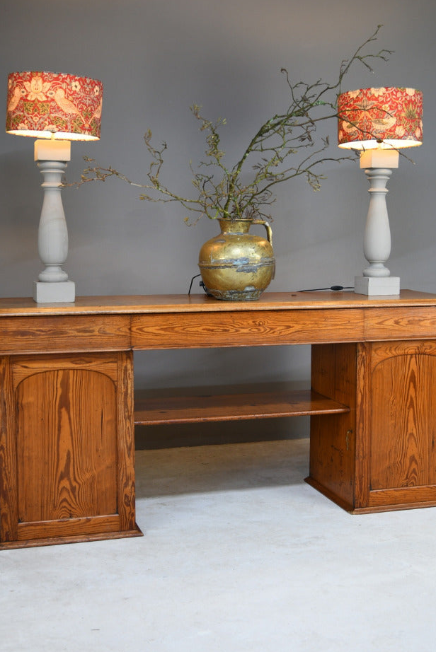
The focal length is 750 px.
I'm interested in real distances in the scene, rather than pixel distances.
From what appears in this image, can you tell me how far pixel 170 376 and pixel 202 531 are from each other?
47.7 inches

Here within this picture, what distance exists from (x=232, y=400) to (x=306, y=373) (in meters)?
0.93

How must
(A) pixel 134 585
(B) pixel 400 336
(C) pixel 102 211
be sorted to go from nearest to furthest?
1. (A) pixel 134 585
2. (B) pixel 400 336
3. (C) pixel 102 211

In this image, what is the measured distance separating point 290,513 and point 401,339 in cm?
83

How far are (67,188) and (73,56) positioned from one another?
2.06ft

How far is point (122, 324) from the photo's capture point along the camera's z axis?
274cm

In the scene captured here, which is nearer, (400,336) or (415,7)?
(400,336)

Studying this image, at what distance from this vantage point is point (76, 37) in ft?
11.9

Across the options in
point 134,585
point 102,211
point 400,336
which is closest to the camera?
point 134,585

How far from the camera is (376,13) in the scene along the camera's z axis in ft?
13.1

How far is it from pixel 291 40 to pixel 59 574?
9.32 feet

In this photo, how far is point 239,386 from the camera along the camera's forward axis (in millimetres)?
3993

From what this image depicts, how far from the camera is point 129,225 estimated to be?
150 inches

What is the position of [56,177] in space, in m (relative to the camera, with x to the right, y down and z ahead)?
(-0.61, -0.56, 2.85)

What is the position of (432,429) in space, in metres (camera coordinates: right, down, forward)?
(0.88, 0.43, 3.09)

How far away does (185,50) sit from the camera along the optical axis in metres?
3.78

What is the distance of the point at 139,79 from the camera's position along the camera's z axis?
12.3 feet

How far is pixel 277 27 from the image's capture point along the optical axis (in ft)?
12.7

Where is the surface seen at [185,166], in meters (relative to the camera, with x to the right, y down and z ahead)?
(-0.16, -0.81, 3.83)

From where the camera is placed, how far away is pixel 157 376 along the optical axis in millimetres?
3909

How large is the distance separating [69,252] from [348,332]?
4.98 ft

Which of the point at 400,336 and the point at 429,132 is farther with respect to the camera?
the point at 429,132

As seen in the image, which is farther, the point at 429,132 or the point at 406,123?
the point at 429,132
